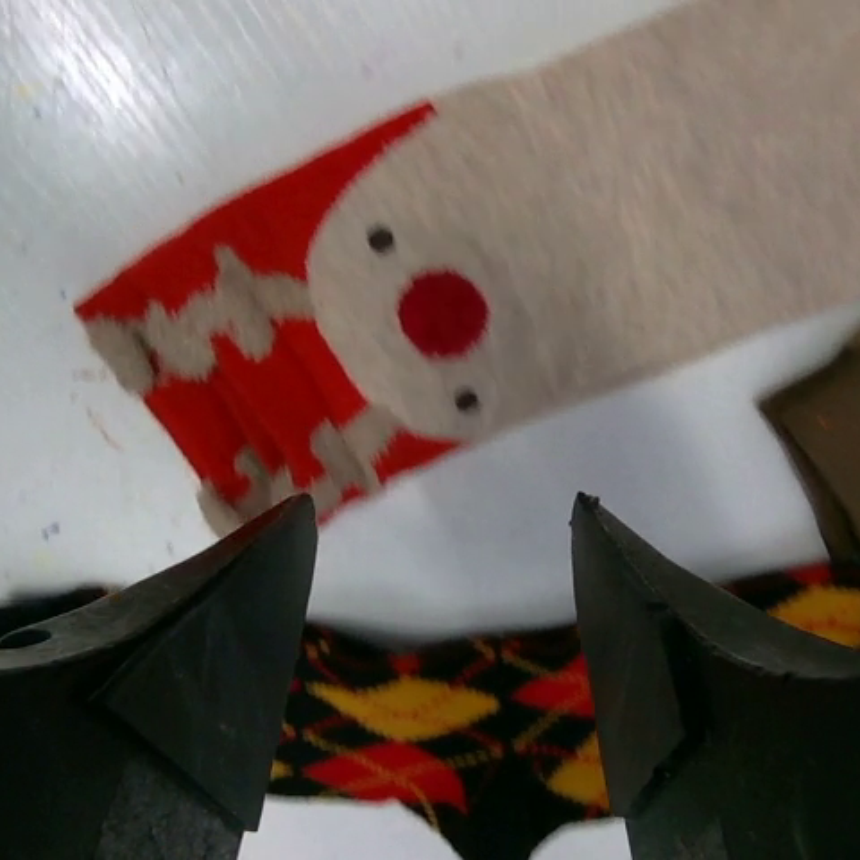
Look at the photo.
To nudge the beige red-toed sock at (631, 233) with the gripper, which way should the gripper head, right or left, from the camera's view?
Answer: Right
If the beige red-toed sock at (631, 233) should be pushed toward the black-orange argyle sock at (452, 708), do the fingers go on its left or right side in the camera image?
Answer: Right
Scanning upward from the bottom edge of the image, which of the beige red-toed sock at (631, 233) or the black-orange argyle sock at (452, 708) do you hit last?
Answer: The beige red-toed sock
